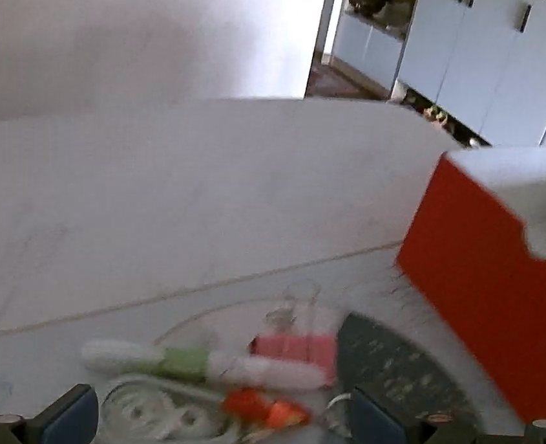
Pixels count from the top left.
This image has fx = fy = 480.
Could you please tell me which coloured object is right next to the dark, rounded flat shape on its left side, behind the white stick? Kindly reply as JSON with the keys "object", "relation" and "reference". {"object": "pink object", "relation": "next to", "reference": "dark rounded flat shape"}
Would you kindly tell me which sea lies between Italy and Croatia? The Adriatic Sea lies between Italy and Croatia.
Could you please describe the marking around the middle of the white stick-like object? It has a green band around its middle.
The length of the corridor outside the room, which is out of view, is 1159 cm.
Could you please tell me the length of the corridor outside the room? The corridor outside the room is 1159 cm long.
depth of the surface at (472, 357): 323 mm
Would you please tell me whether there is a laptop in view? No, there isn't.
